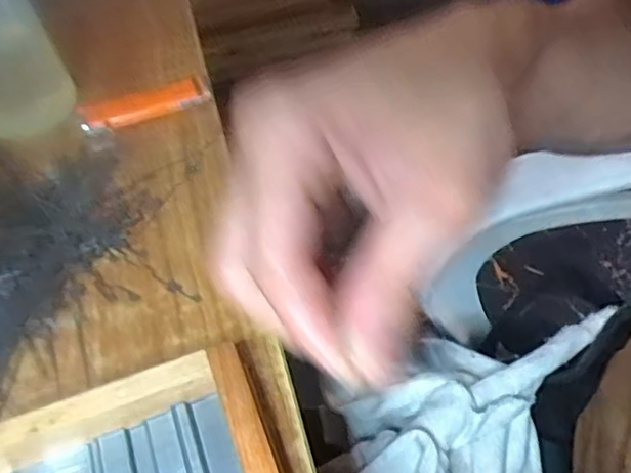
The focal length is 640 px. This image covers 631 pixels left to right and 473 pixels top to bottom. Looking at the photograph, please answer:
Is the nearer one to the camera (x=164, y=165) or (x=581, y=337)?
(x=164, y=165)

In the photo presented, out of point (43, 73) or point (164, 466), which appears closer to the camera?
point (164, 466)

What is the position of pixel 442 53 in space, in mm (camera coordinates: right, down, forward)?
(43, -62, 216)

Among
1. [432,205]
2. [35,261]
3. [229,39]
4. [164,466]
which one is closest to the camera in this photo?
[432,205]

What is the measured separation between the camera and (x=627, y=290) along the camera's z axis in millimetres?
582

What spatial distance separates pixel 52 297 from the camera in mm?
314

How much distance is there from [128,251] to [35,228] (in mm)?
54

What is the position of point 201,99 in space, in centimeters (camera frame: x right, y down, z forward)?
(-7.2, -8.6, 40.3)

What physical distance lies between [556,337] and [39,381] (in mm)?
316

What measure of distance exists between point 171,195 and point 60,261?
0.231 feet

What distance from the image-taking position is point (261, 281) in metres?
0.197

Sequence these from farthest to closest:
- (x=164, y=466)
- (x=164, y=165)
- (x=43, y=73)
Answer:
(x=43, y=73) → (x=164, y=165) → (x=164, y=466)

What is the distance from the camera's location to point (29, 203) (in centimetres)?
35.4

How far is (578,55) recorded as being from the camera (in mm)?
283

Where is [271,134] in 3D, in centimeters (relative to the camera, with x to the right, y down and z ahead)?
(-1.3, -3.0, 18.9)

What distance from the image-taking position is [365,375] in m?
0.191

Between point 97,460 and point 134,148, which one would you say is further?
point 134,148

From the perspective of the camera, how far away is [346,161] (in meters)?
0.193

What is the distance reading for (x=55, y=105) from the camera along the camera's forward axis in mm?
448

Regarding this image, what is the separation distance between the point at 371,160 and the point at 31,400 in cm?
19.3

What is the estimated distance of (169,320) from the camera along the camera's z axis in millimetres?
305

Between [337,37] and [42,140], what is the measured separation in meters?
1.378

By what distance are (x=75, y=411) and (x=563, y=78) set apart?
0.807 ft
